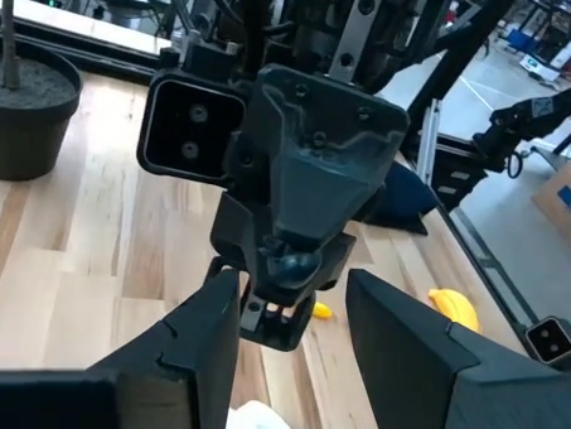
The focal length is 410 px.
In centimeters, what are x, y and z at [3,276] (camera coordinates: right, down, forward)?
(-23.4, 5.2, 32.2)

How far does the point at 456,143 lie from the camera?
35.77 inches

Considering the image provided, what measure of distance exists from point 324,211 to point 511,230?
319.4 cm

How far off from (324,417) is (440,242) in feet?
1.207

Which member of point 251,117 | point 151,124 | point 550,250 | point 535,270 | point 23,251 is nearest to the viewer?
point 251,117

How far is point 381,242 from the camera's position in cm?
56.9

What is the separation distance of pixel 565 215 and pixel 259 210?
3774 millimetres

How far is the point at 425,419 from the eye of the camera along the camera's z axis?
6.8cm

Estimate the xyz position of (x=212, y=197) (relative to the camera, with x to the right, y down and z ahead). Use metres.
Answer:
(-0.090, -0.021, 0.496)

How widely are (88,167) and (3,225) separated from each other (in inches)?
4.63

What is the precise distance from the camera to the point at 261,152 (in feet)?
0.586

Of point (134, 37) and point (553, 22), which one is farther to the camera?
point (553, 22)

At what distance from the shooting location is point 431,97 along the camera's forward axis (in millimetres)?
747

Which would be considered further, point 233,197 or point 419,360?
point 233,197

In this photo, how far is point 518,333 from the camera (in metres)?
0.541

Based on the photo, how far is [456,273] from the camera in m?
0.589

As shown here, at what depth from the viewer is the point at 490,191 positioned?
3253 millimetres

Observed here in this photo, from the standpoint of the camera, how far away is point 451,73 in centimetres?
72.1

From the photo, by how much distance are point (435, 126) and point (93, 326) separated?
0.657 m

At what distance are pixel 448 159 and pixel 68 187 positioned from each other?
2.400 feet

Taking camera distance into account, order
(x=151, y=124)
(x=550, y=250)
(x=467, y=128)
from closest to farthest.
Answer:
(x=151, y=124) < (x=550, y=250) < (x=467, y=128)

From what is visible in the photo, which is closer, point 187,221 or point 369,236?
point 187,221

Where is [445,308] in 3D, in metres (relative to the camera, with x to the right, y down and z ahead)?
(0.192, 0.113, 0.500)
